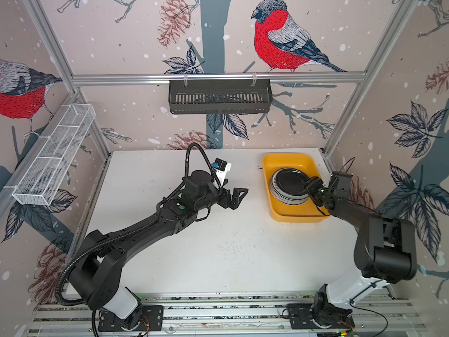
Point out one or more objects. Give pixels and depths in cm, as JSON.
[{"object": "black hanging wire basket", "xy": [236, 98], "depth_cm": 106.9}]
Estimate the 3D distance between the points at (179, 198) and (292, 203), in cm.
55.5
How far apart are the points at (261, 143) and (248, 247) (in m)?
0.57
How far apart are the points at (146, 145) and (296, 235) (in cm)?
84.6
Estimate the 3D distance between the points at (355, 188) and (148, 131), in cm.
101.0
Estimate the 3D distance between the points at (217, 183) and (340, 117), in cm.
79.1
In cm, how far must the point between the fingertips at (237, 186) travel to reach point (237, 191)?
10.2
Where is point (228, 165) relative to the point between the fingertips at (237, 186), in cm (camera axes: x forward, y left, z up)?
-8.5, 3.9, 6.7
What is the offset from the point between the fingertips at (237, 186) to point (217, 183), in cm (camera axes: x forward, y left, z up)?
-12.0, 7.3, 1.4
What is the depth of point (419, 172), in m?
0.71
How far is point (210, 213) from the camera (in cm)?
72.6
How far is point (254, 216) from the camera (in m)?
0.98
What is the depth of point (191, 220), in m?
0.63
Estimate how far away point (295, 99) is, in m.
1.04
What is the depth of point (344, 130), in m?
1.13
